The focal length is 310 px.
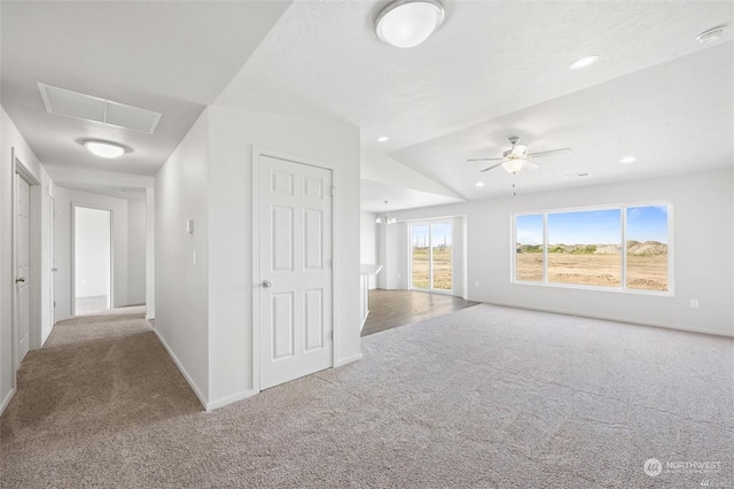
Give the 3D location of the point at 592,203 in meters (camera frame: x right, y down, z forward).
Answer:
(4.14, -0.75, 5.68)

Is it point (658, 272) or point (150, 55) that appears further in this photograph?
point (658, 272)

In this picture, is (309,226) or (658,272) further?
(658,272)

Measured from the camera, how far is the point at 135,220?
674 cm

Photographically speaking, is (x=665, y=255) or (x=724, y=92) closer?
(x=724, y=92)

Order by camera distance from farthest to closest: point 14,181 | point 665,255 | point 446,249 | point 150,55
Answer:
point 446,249
point 665,255
point 14,181
point 150,55

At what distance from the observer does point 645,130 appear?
370cm

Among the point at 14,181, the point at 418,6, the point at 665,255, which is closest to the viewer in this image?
the point at 418,6

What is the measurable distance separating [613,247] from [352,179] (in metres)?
5.21

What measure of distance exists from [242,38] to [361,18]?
675 mm

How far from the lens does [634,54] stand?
2.13 meters

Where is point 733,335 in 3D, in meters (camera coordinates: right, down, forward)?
(5.21, 1.30, 4.39)

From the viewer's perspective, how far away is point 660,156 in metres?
4.27

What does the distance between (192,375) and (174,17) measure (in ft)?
8.89

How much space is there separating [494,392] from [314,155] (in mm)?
2734

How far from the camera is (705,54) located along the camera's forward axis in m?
2.50

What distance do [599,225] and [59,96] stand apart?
7493 mm

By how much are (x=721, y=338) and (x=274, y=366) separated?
19.8ft

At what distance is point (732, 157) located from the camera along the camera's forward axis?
412cm

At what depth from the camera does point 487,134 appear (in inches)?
158

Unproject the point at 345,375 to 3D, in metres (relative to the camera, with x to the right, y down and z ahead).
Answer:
(-0.21, 1.28, 3.00)

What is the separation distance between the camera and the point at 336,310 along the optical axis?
3188 millimetres

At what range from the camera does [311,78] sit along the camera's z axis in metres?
2.26
